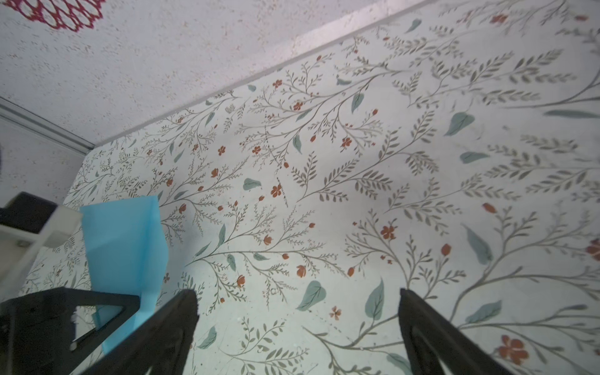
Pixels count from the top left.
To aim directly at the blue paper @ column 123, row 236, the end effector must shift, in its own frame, down.
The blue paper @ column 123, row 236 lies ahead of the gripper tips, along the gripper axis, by 127 mm.
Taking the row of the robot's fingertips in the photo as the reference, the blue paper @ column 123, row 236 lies above it.
